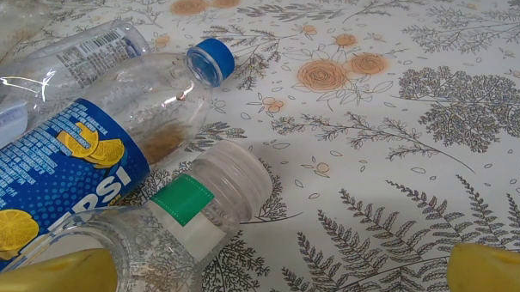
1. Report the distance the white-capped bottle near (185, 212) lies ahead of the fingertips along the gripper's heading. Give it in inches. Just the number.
1.7
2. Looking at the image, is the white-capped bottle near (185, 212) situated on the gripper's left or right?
left
